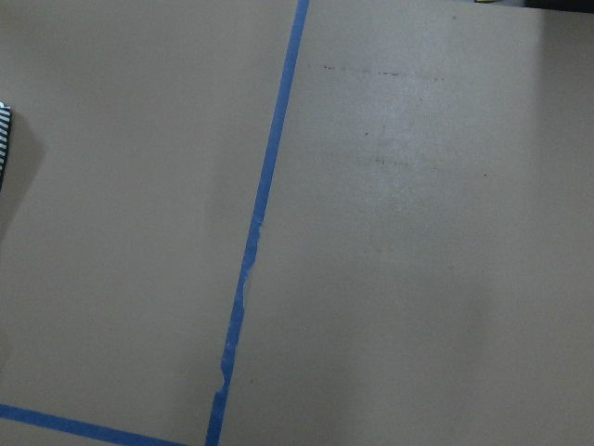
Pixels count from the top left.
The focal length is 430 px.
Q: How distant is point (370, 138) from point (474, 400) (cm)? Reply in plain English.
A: That's roughly 21.5 centimeters.
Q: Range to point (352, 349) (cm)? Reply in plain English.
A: The depth is 32.3 centimeters.
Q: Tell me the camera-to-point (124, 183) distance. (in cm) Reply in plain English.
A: Its depth is about 36.7 centimeters.
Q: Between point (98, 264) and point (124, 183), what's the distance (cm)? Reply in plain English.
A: Around 7.1 centimeters.
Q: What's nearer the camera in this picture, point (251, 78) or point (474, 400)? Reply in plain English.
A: Point (474, 400) is closest.
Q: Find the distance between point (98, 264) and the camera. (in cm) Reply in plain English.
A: I'd estimate 35.3 centimeters.
